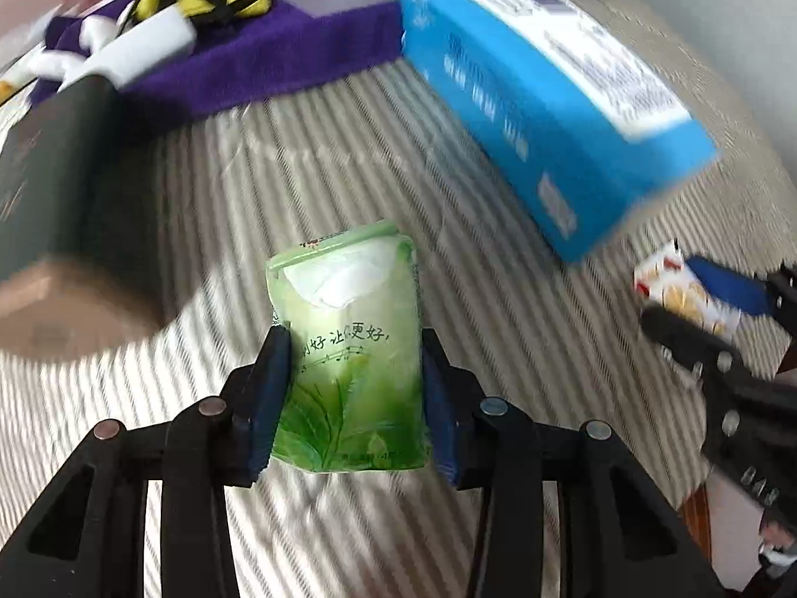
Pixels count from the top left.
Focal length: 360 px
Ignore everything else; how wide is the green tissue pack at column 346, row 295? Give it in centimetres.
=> About 3.5 cm.
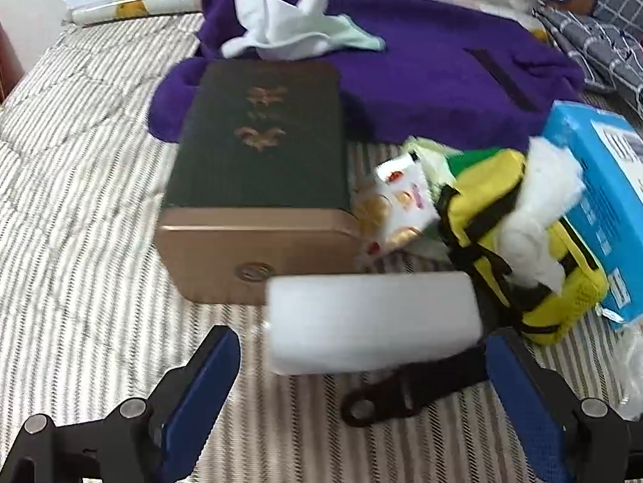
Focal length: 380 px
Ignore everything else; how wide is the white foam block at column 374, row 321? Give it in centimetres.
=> About 3.9 cm.
